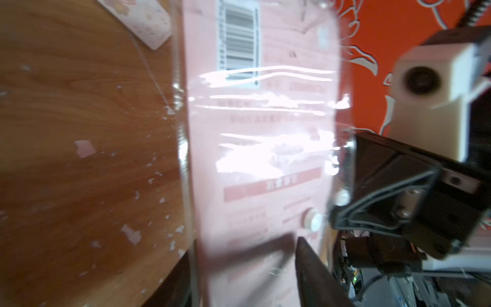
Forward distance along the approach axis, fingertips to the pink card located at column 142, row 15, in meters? 0.236 meters.
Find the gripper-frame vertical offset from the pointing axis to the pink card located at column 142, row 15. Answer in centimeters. The up/down move of the end effector in its own frame that lines it up with the pink card located at column 142, row 15 is 13.6 centimeters up.
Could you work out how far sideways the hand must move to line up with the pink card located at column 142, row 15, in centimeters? 15.1 centimeters left to line up with the pink card located at column 142, row 15.
